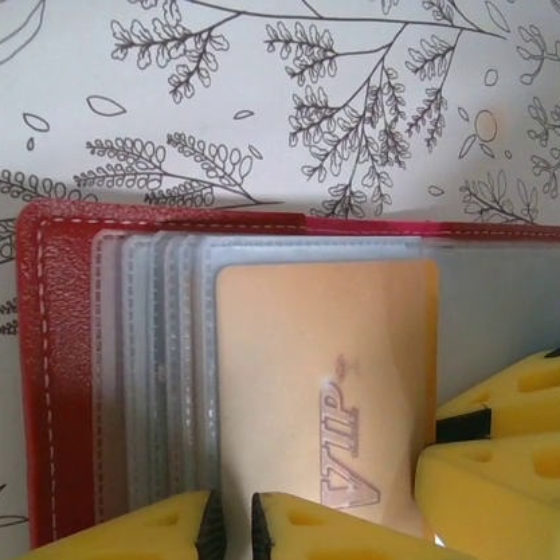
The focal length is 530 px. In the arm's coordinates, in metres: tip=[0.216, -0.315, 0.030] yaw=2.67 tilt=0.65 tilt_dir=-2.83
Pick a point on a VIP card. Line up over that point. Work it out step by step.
VIP card: at (322, 364)
Going straight down, the gripper lands at: (234, 513)
Offset right in the picture ≈ 0.019 m
Offset up in the picture ≈ 0.027 m
Picture right, in the arm's axes = (cos(yaw), sin(yaw)) = (cos(2.67), sin(2.67)) = (-0.891, 0.454)
Picture up, in the arm's axes = (-sin(yaw), cos(yaw)) = (-0.454, -0.891)
Move = offset right × picture right + offset up × picture up = 0.019 × (-0.891, 0.454) + 0.027 × (-0.454, -0.891) = (-0.029, -0.015) m
New position = tip + move = (0.216, -0.315) + (-0.029, -0.015) = (0.187, -0.330) m
Distance to move = √((-0.029)² + (-0.015)²) = 0.033 m
Lined up before the move (within 0.02 m)? 0.033 ≥ 0.02, so no
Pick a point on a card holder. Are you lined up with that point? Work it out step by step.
Card holder: at (62, 378)
Going straight down, the gripper lands at: (234, 513)
Offset right in the picture ≈ -0.028 m
Offset up in the picture ≈ 0.026 m
Picture right, in the arm's axes = (cos(yaw), sin(yaw)) = (cos(2.67), sin(2.67)) = (-0.891, 0.454)
Picture up, in the arm's axes = (-sin(yaw), cos(yaw)) = (-0.454, -0.891)
Move = offset right × picture right + offset up × picture up = -0.028 × (-0.891, 0.454) + 0.026 × (-0.454, -0.891) = (0.013, -0.036) m
New position = tip + move = (0.216, -0.315) + (0.013, -0.036) = (0.229, -0.351) m
Distance to move = √(0.013² + (-0.036)²) = 0.038 m
Lined up (within 0.02 m)? 0.038 ≥ 0.02, so no
